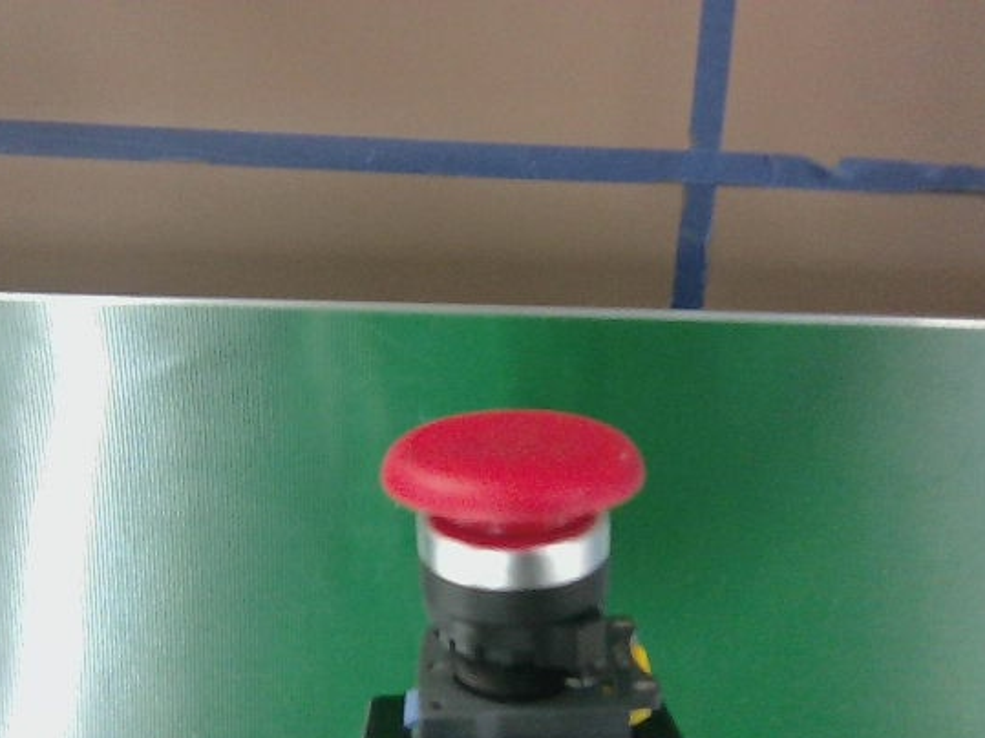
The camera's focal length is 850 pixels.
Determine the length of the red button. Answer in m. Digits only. 0.042
